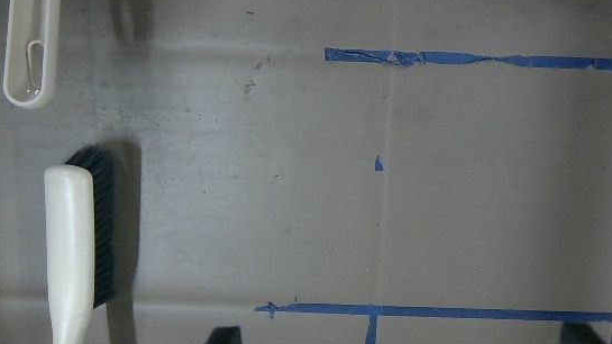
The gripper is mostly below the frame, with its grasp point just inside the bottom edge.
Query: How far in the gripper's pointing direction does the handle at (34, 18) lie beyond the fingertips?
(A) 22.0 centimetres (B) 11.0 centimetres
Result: A
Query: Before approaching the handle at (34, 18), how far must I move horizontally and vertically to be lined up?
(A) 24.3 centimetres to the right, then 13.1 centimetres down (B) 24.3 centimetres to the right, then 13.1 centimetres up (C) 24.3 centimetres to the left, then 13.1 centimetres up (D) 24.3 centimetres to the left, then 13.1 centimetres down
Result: C
